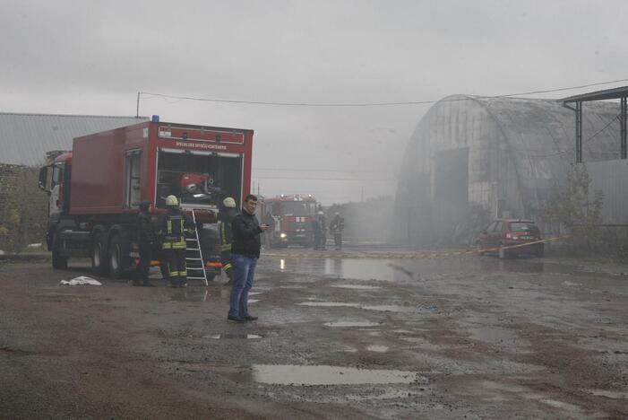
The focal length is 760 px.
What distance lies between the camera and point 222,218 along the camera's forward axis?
16328 mm

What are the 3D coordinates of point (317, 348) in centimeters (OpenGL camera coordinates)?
(4, -155, -849)

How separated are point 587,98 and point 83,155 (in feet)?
71.4

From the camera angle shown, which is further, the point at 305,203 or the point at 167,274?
the point at 305,203

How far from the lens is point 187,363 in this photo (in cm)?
749

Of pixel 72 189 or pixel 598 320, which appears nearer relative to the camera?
pixel 598 320

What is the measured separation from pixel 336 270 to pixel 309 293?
22.1 ft

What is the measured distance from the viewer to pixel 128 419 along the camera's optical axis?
17.3ft

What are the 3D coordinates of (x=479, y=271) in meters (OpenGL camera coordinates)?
(4.79, -1.77, -21.92)

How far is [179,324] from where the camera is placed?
33.6 ft

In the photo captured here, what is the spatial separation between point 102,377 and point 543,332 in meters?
5.97

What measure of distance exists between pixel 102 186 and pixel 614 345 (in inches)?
501

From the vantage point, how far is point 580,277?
20.1m

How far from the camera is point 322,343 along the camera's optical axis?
887 cm

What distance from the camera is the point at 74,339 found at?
867cm

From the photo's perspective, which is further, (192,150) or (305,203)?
(305,203)

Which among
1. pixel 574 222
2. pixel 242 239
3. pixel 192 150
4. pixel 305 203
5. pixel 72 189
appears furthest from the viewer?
pixel 305 203

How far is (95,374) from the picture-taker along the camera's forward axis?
22.1 feet

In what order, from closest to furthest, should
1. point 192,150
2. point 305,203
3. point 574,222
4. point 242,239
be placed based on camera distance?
point 242,239, point 192,150, point 574,222, point 305,203

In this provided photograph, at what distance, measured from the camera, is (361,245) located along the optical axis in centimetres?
4150

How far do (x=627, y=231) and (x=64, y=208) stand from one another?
2005 centimetres

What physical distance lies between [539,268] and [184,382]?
18.8 meters

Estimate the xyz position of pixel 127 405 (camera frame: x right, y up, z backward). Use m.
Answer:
(-1.40, -1.46, -5.68)
